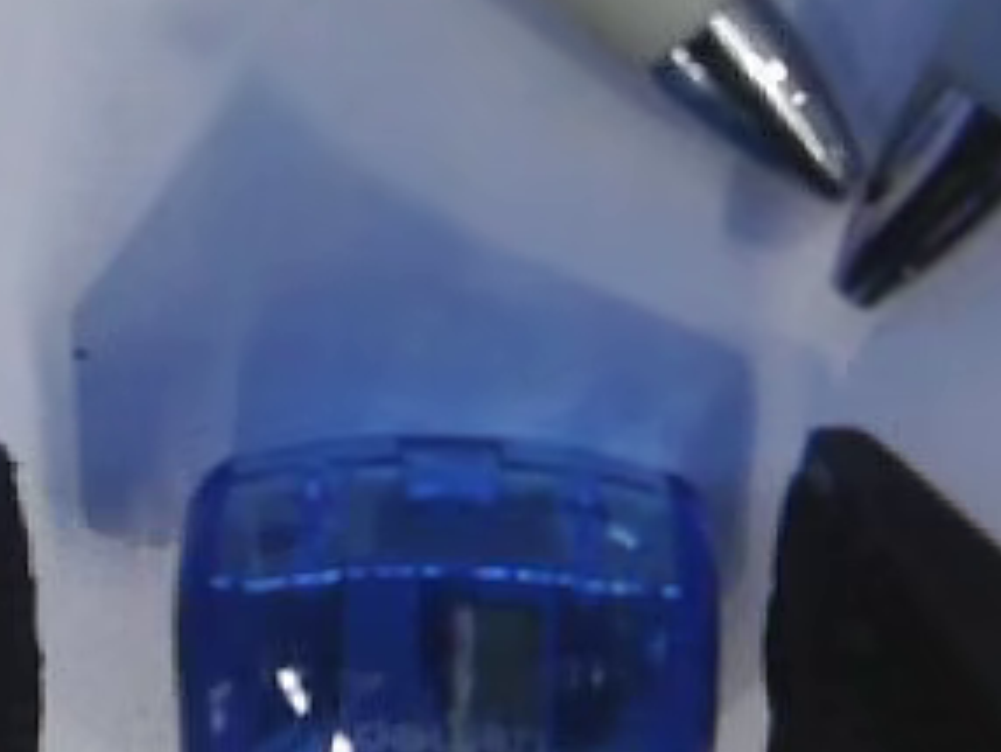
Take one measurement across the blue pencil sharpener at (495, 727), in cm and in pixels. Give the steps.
Physical size ~ 3.6 cm
Edges: (180, 727), (712, 727)
Size in the image = 712 - 180 = 532 px
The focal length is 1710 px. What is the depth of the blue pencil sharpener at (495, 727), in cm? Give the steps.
Distance from the camera = focal length * physical size / size in the image = 1710 * 3.6 / 532 = 11.6 cm
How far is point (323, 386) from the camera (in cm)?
12.7
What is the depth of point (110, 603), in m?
0.135
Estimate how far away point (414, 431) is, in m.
0.128
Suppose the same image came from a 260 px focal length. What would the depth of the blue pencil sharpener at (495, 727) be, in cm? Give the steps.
Distance from the camera = focal length * physical size / size in the image = 260 * 3.6 / 532 = 1.8 cm
